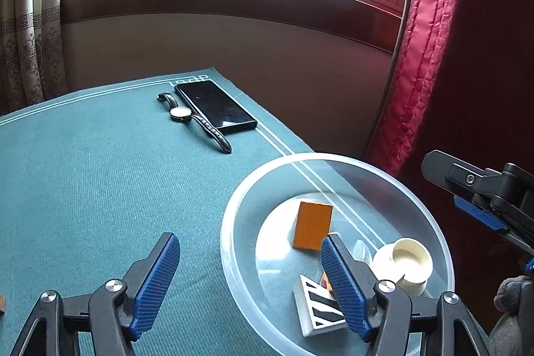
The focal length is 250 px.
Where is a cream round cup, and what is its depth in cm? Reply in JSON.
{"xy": [405, 260], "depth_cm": 19.3}
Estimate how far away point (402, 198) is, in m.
0.240
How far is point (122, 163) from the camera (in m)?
0.254
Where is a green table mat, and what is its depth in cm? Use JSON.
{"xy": [69, 188], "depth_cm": 21.1}
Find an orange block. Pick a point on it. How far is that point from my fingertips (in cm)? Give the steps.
Where the fingertips would meet: pixel (248, 235), depth ≈ 13.1 cm
Orange block: pixel (312, 225), depth ≈ 20.2 cm
Forward = object depth − fingertip depth = 20.2 − 13.1 = 7.1 cm
Right of the fingertips ≈ 5.5 cm
Down from the fingertips ≈ 1.1 cm
Distance = √(forward² + right² + down²) = √(7.1² + 5.5² + 1.1²) = 9.0 cm
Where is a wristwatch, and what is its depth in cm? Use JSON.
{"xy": [180, 113], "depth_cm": 33.6}
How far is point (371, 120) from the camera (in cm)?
66.6
